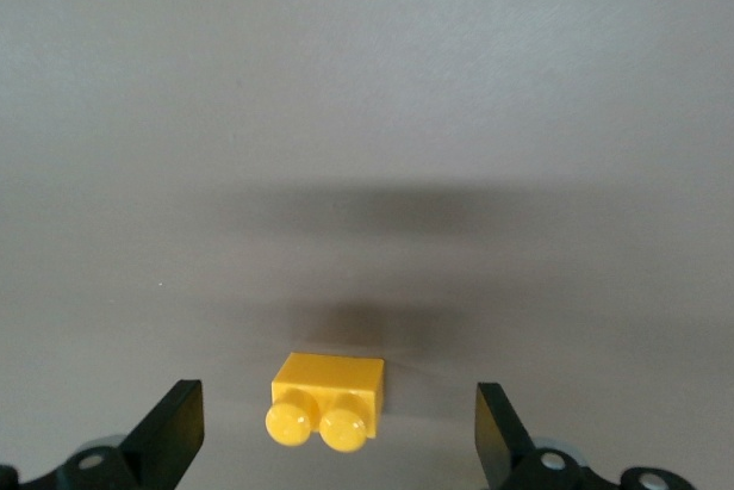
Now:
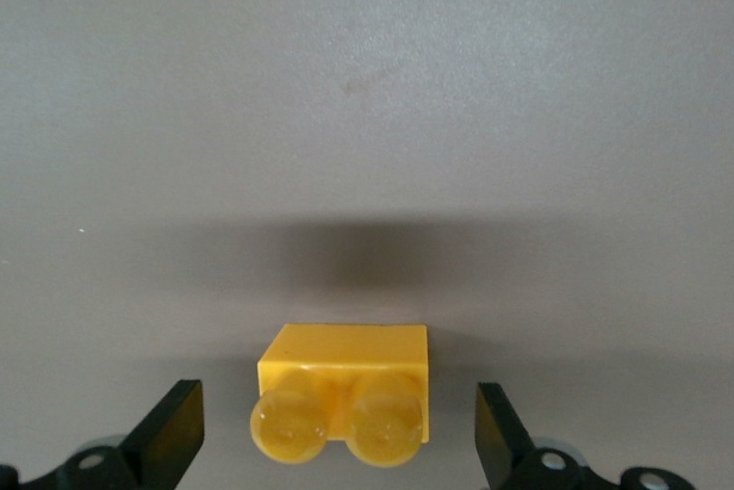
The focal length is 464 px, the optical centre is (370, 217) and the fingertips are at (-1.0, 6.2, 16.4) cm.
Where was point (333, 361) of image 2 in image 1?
[318, 384]
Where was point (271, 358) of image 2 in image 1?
[279, 379]
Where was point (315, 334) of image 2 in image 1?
[310, 362]
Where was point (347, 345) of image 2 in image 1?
[329, 372]
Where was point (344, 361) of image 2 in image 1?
[325, 385]
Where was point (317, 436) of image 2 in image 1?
[305, 431]
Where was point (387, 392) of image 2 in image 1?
[349, 407]
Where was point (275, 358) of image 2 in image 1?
[282, 379]
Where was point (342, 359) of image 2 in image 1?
[324, 383]
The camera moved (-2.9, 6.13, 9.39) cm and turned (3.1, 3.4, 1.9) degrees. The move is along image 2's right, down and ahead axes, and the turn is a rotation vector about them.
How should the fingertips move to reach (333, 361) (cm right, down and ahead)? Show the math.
In image 1: (318, 384)
Lens distortion: small
Corrected for the turn = (318, 384) rotated by (-3.1, -3.4, -1.9) degrees = (295, 417)
Parallax in y = 417 − 361 = 56 px
Pixels from centre = 417 − 217 = 200 px
Depth = (focal length × move down − pixels from centre × move ahead) / parallax = (464 × 6.13 − 200 × 9.39) / 56 = (2844.32 − 1878) / 56 = 966.32 / 56 = 17.3 cm
Right of the camera = (x − centre x) × depth / focal length = (333 − 370) × 17.3 / 464 = -1.4 cm
Down from the camera = (y − centre y) × depth / focal length = (361 − 217) × 17.3 / 464 = 5.4 cm
From the fingertips = (right, down, depth) − fingertips = (-1.4, 5.4, 17.3) − (-1.0, 6.2, 16.4) = (-0.4, -0.8, 0.9) cm
Between the fingers? maybe
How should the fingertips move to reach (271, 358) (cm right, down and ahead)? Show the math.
In image 1: (279, 379)
Lens distortion: small
Corrected for the turn = (279, 379) rotated by (-3.1, -3.4, -1.9) degrees = (254, 414)
Parallax in y = 414 − 358 = 56 px
Pixels from centre = 414 − 217 = 197 px
Depth = (focal length × move down − pixels from centre × move ahead) / parallax = (464 × 6.13 − 197 × 9.39) / 56 = (2844.32 − 1849.83) / 56 = 994.49 / 56 = 17.8 cm
Right of the camera = (x − centre x) × depth / focal length = (271 − 370) × 17.8 / 464 = -3.8 cm
Down from the camera = (y − centre y) × depth / focal length = (358 − 217) × 17.8 / 464 = 5.4 cm
From the fingertips = (right, down, depth) − fingertips = (-3.8, 5.4, 17.8) − (-1.0, 6.2, 16.4) = (-2.8, -0.8, 1.4) cm
Between the fingers? maybe
